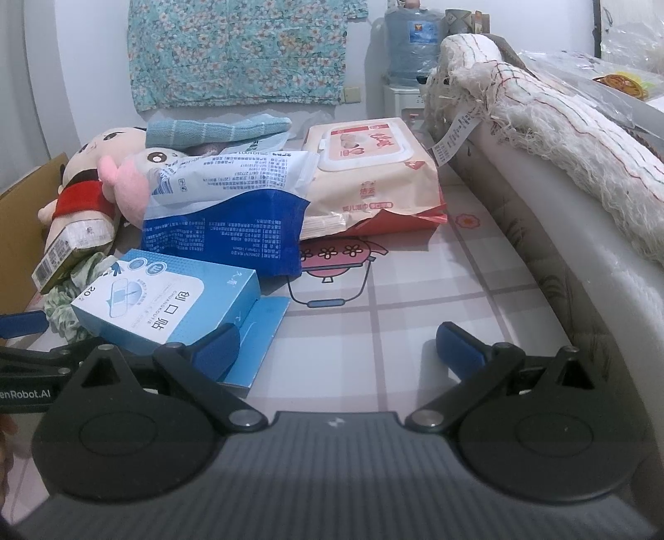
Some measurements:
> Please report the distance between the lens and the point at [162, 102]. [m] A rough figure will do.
1.32
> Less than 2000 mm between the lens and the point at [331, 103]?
yes
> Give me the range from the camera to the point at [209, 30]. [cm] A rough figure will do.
115
